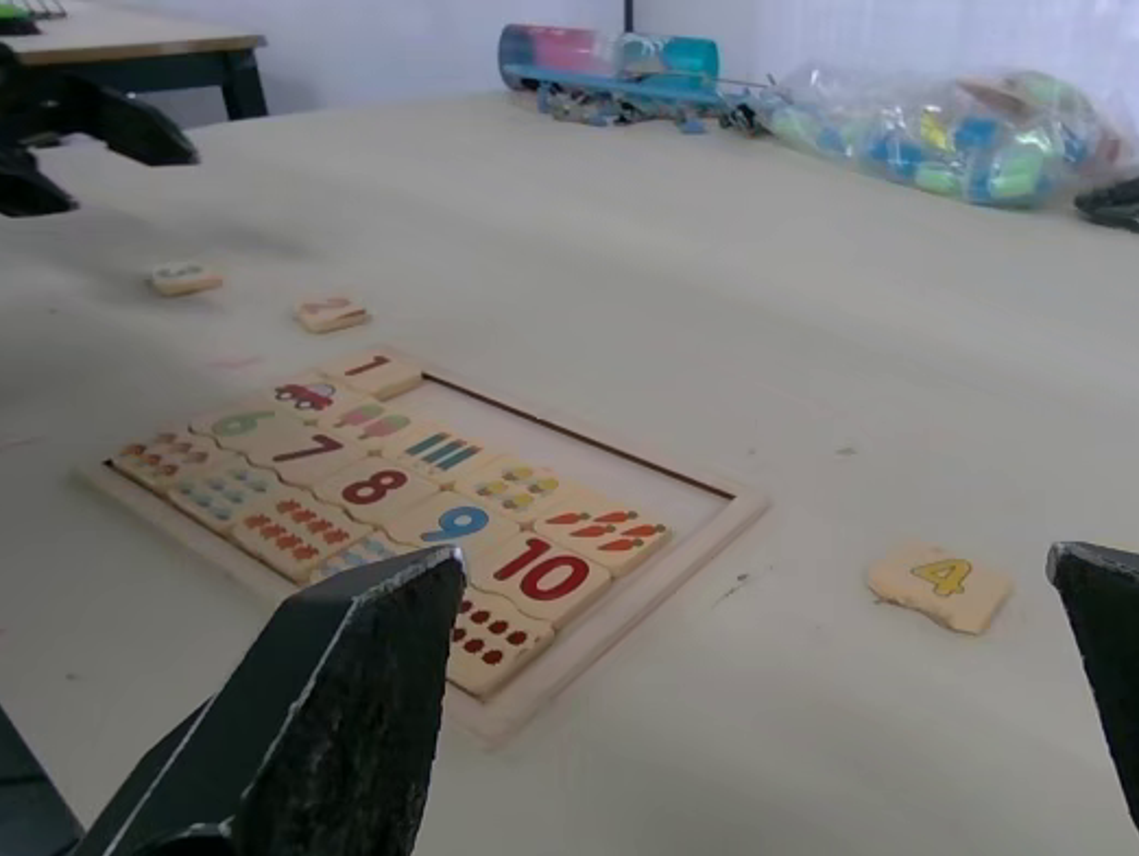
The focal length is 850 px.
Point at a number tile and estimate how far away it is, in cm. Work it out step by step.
Pixel: (921, 577)
Edge pixels: (880, 561), (995, 609)
Apparent size = sqrt((995 - 880)^2 + (609 - 561)^2) = 125 px
Physical size ≈ 3.6 cm
Depth = focal length * physical size / apparent size = 850 * 3.6 / 125 = 24.5 cm
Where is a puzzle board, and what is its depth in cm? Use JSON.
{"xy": [319, 474], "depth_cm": 29.0}
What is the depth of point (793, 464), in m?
0.31
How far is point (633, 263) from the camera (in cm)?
48.4
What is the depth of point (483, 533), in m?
0.27
